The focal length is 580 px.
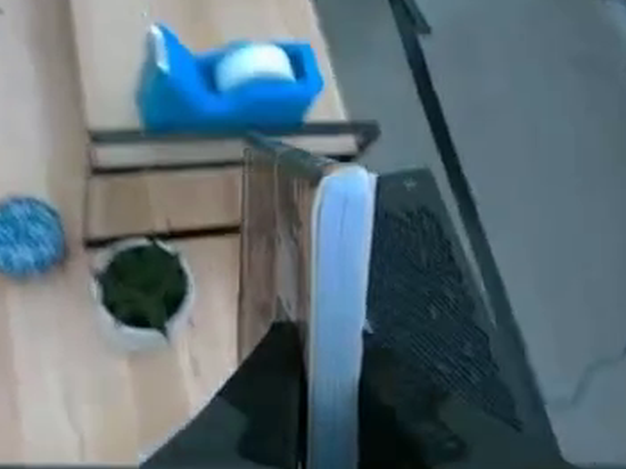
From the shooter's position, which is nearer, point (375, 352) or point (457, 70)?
point (375, 352)

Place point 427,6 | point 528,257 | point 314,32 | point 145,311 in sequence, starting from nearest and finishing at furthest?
point 145,311 < point 314,32 < point 528,257 < point 427,6

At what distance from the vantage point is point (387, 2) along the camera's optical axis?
6.722ft

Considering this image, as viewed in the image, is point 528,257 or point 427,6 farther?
point 427,6

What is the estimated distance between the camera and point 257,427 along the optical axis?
6.5 centimetres

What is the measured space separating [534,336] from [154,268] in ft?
5.020

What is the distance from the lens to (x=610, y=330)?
6.054 feet

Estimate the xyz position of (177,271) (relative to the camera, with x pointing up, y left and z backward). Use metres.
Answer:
(-0.028, 0.100, -0.419)

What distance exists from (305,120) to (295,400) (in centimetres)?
37.5

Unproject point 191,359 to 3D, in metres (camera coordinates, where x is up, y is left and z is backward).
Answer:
(-0.107, 0.105, -0.487)

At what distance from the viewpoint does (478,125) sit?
197.9 centimetres

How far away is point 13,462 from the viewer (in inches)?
16.01

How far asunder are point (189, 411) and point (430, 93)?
1.676 metres

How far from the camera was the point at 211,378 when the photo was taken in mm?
487

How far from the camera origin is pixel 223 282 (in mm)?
525

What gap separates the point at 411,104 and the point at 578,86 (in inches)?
30.97

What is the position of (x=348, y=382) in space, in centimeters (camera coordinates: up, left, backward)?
(-2.1, -0.5, -8.2)

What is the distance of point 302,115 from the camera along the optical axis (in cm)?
40.1

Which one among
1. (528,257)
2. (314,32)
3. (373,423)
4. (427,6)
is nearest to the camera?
(373,423)

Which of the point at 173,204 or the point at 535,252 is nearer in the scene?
the point at 173,204

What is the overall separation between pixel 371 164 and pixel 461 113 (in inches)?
17.14

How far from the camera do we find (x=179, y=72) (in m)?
0.341

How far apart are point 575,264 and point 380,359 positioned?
6.497 ft
